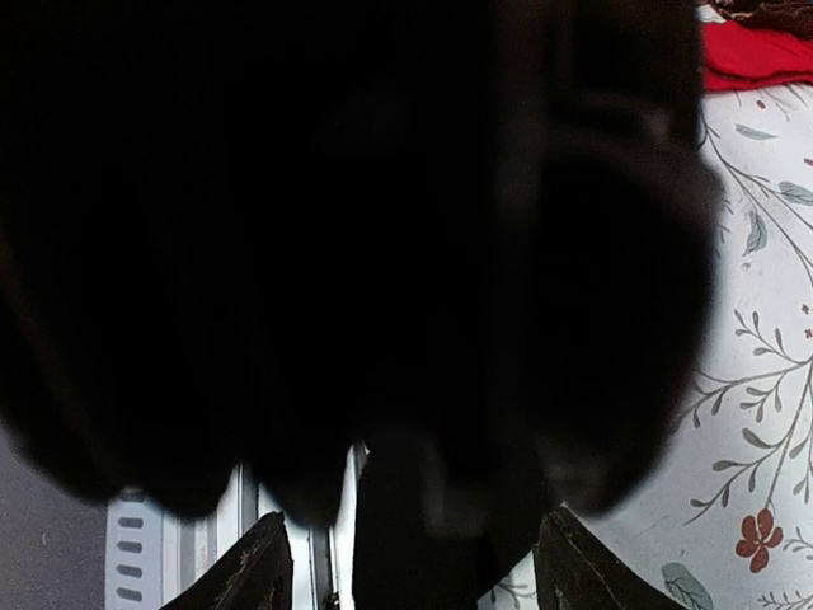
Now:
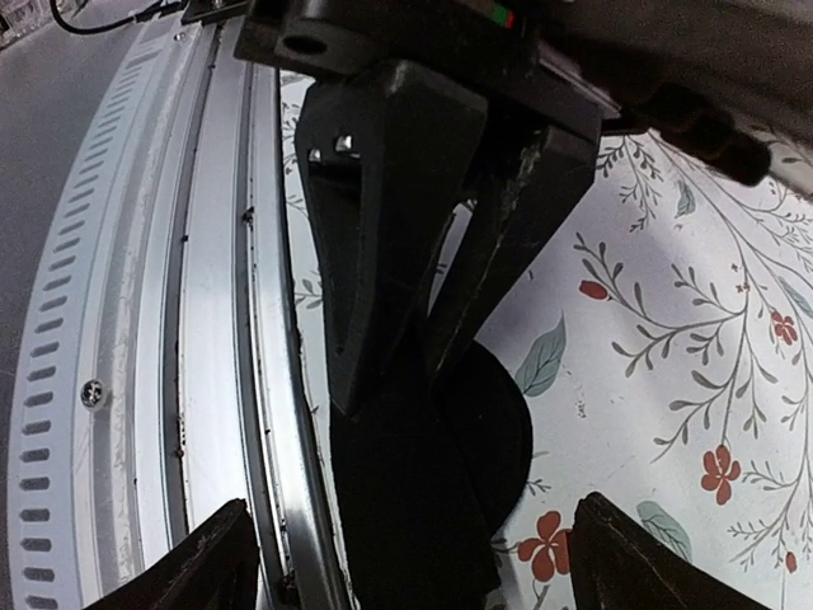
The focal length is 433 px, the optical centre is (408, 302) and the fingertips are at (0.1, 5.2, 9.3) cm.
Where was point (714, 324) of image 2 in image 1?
[775, 376]
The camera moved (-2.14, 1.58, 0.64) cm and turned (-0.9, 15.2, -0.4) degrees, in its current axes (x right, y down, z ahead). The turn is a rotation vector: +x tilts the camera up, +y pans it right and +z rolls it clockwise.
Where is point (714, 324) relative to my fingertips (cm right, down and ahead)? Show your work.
Same point in image 1: (775, 376)
Lens distortion: too large to triangulate
Depth by eye ~ 13.3 cm
Right of the camera ~ 11.4 cm
Down from the camera ~ 0.8 cm
From the fingertips = (right, down, depth) - fingertips = (11.4, 0.8, 13.3) - (0.1, 5.2, 9.3) = (11.3, -4.4, 4.0) cm
Would the fingertips close on that exact spot? no
